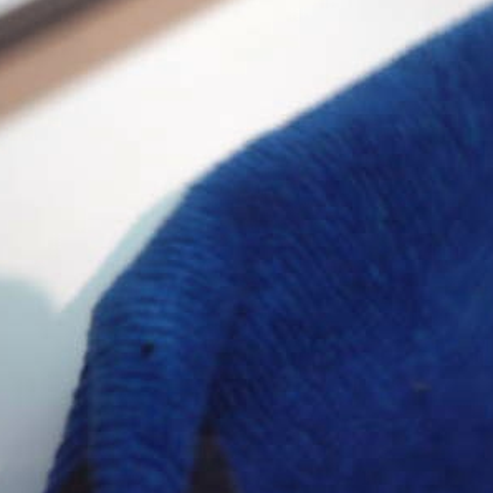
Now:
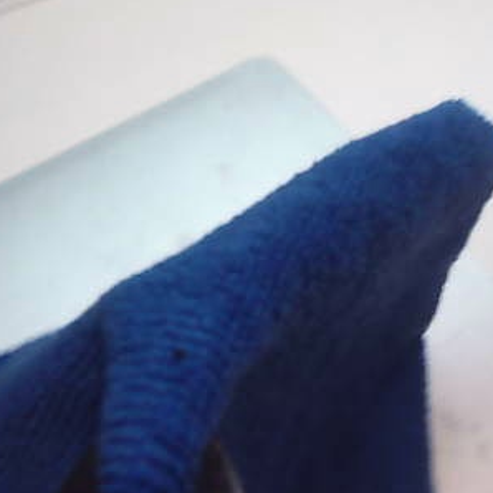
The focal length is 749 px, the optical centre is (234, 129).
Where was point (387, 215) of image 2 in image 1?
moved
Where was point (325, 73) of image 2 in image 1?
out of view
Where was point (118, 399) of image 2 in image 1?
on the gripper
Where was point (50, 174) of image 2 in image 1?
out of view
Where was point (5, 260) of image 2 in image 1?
out of view
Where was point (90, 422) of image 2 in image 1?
on the gripper
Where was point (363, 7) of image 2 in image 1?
out of view
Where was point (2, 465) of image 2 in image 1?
on the gripper
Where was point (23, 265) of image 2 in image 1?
out of view
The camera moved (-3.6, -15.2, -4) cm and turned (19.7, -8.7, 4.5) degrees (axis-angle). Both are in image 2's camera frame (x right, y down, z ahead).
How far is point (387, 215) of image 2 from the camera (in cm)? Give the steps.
In image 1: it moved, so can't triangulate
Depth ≈ 12.5 cm
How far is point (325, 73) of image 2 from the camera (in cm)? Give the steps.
In image 1: out of view, so can't triangulate
Depth ≈ 34.8 cm
